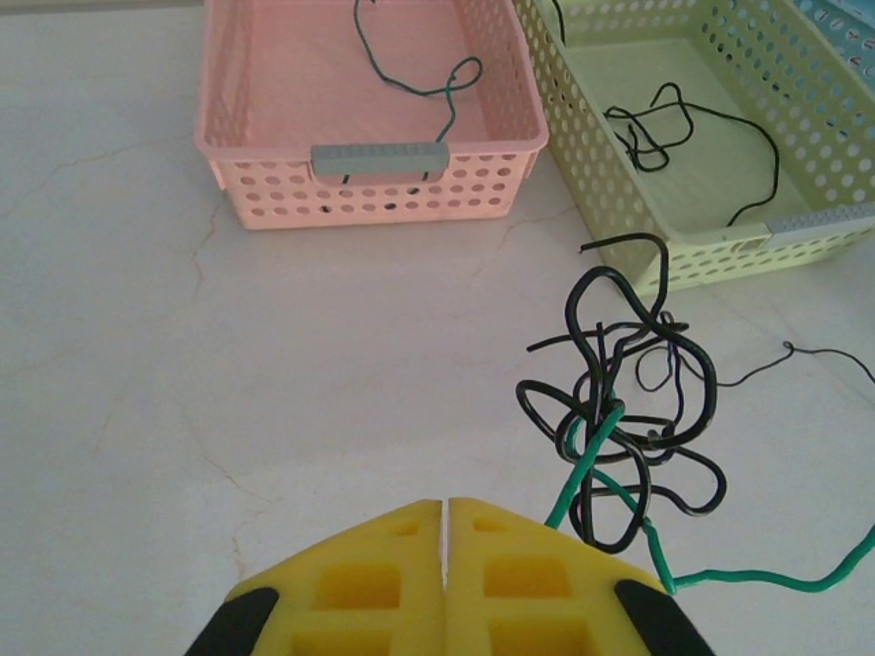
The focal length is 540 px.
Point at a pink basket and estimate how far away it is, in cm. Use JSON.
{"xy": [290, 89], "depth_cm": 43.8}
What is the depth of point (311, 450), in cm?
30.9
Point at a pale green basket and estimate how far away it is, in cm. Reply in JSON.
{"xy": [743, 58], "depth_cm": 46.5}
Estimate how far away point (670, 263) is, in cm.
33.0
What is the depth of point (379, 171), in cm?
31.4
